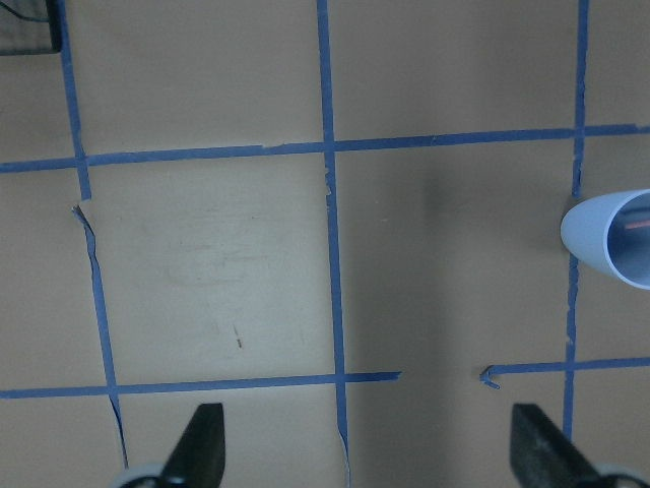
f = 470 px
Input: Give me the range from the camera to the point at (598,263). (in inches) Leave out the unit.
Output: 15.4
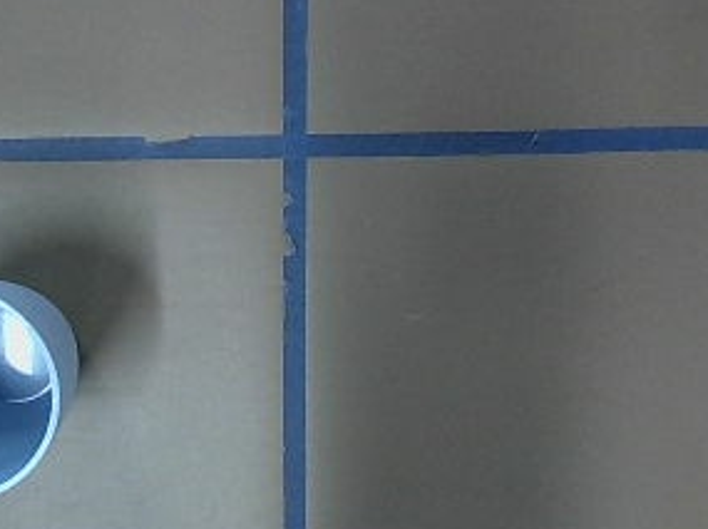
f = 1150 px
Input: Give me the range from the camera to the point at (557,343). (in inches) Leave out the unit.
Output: 20.0
